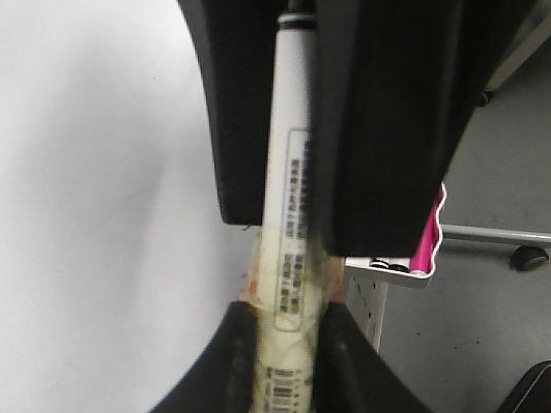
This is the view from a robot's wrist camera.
viewer distance to point 522,405 (millimeters)	916
depth of point 351,182 (millimeters)	94
point 133,113 vs point 259,116 nearer camera	point 259,116
spatial distance point 323,248 to point 351,182 (millimeters)	19
viewer distance to point 460,79 (millimeters)	88
point 316,60 depth from viewpoint (millimeters)	98
